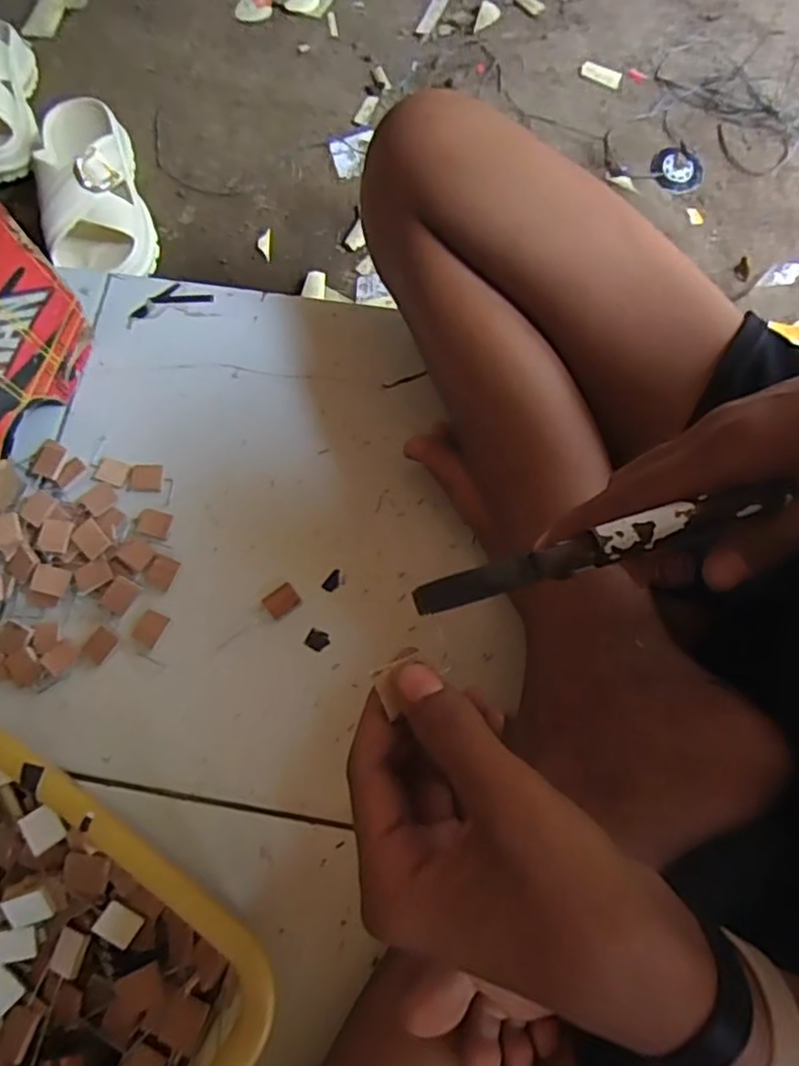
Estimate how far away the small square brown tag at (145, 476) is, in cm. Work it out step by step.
Endpoints: (127, 479), (163, 478)
Real size ≈ 2.8 cm
Size in pixels = √((163 − 127)² + (479 − 478)²) = 36 px
Focal length ≈ 670 px
Depth = focal length × real size / size in pixels = 670 × 2.8 / 36 = 52.1 cm
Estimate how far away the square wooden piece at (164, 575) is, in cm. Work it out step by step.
Endpoints: (170, 556), (151, 587)
Real size ≈ 2.7 cm
Size in pixels = √((170 − 151)² + (587 − 556)²) = 36 px
Depth = focal length × real size / size in pixels = 670 × 2.7 / 36 = 50.3 cm
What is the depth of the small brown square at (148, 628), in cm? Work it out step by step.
Endpoints: (160, 613), (138, 646)
Real size ≈ 2.9 cm
Size in pixels = √((160 − 138)² + (646 − 613)²) = 40 px
Depth = focal length × real size / size in pixels = 670 × 2.9 / 40 = 48.6 cm
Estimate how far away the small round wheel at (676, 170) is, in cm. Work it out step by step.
Endpoints: (650, 170), (703, 170)
Real size ≈ 5.5 cm
Size in pixels = 703 − 650 = 53 px
Depth = focal length × real size / size in pixels = 670 × 5.5 / 53 = 69.5 cm
